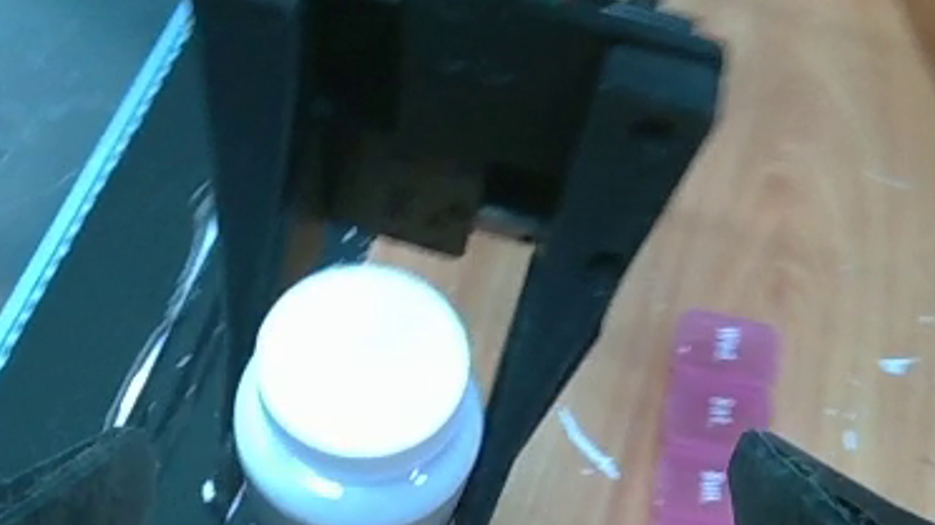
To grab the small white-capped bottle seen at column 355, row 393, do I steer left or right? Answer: left
